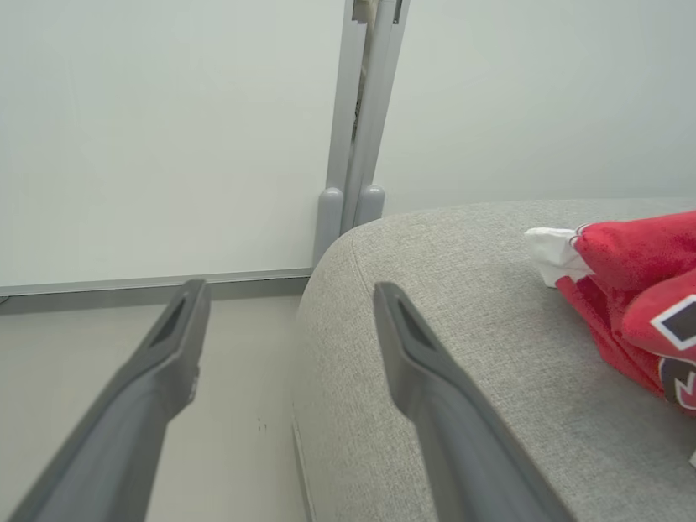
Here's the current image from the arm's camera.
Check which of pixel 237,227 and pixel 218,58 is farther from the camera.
Pixel 237,227 lies farther out.
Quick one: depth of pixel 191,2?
The depth is 44.7 cm.
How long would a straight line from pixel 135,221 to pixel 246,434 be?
Looks like 35.0 cm.
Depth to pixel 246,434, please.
54.6 cm or so.
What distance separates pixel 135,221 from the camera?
That's 58.1 cm.
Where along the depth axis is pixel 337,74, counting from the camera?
55.0 cm, roughly.
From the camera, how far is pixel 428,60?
Close to 57.4 cm.
